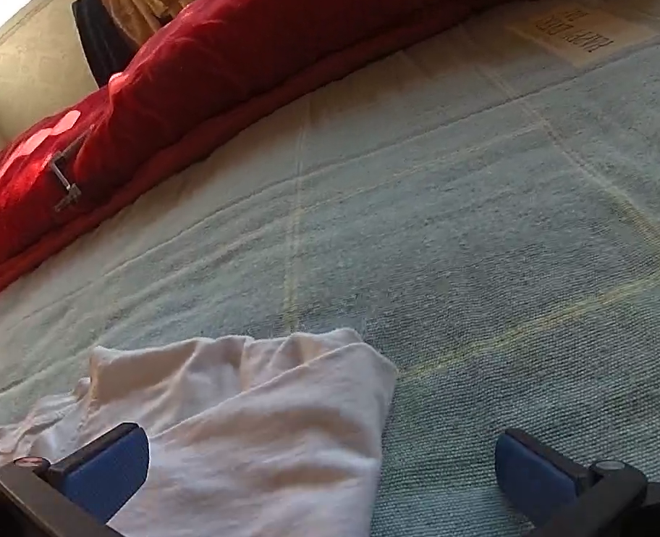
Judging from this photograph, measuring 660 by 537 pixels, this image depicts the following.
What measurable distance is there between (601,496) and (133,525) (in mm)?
163

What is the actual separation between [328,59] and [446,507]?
0.478 meters

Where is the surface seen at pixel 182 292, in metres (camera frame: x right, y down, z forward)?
(-0.092, 0.014, 0.326)

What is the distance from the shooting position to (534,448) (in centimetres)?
10.7

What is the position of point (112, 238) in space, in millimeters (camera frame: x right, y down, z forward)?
(-212, -31, 499)

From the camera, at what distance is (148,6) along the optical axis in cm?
143.5

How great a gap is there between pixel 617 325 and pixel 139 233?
40.5 centimetres

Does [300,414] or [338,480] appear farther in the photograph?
[300,414]

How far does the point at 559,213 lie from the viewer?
0.219 metres

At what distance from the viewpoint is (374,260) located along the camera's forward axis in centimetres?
25.2

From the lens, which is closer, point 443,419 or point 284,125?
point 443,419

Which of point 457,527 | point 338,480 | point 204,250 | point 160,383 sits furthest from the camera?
point 204,250

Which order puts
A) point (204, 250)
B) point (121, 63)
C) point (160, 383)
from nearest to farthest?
1. point (160, 383)
2. point (204, 250)
3. point (121, 63)

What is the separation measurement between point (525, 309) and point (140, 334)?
0.733 feet

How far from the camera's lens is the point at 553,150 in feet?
0.851

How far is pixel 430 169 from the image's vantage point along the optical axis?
0.298m

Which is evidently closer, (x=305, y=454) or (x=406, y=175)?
(x=305, y=454)

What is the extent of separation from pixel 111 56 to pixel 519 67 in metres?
1.518

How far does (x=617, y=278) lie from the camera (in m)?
0.177

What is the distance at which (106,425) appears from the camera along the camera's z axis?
0.804 feet

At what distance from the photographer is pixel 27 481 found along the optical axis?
7.0 centimetres

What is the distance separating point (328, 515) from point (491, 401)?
6.3 cm

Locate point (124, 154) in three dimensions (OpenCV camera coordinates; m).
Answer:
(-0.229, -0.129, 0.564)
